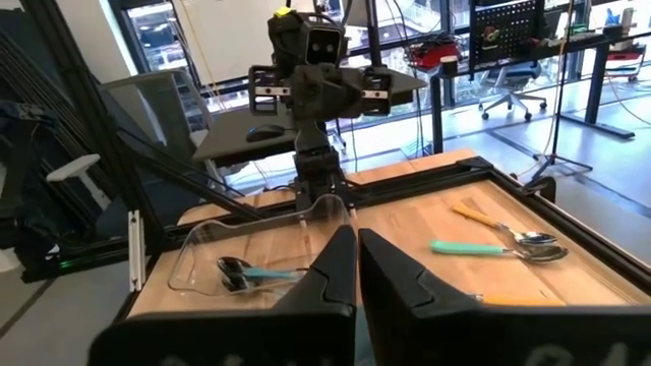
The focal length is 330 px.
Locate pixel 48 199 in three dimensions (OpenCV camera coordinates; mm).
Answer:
(-2068, 125, 2376)

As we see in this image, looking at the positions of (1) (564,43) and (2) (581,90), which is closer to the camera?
(1) (564,43)

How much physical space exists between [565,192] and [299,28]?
88.63 inches

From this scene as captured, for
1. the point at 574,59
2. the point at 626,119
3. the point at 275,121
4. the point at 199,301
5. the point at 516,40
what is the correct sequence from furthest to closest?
1. the point at 574,59
2. the point at 626,119
3. the point at 516,40
4. the point at 275,121
5. the point at 199,301

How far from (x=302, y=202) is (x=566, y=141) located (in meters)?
2.849

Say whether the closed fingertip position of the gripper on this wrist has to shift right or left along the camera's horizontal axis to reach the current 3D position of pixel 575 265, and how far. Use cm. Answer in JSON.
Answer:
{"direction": "right", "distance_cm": 33.5}

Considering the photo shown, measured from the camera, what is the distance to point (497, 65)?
84.98 inches

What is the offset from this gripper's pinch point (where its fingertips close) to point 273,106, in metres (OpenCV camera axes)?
(-0.083, -0.112, 0.295)

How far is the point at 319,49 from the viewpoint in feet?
1.387

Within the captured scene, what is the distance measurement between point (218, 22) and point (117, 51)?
0.938 meters

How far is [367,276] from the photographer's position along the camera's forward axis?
8.7 centimetres

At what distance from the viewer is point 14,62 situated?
212.5cm

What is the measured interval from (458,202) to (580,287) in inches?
10.16

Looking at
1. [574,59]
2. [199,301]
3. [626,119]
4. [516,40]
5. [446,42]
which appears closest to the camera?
[199,301]

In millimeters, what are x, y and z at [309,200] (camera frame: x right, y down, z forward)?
(-46, 38, 687)

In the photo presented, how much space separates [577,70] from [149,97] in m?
4.158

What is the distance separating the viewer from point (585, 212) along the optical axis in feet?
6.110

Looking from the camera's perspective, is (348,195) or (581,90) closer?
(348,195)

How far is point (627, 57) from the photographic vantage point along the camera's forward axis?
10.719 ft

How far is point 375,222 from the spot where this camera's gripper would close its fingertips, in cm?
54.8

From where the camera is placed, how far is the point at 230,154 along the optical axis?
1.039 metres

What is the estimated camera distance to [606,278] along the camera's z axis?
43.6cm

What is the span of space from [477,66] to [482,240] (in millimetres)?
1944

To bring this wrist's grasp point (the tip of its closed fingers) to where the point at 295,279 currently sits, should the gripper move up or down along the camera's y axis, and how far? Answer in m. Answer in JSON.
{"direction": "down", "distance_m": 0.137}

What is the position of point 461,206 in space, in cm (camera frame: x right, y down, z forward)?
(25.2, 4.7, 63.9)

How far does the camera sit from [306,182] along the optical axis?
69.2 centimetres

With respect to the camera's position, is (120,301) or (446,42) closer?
(120,301)
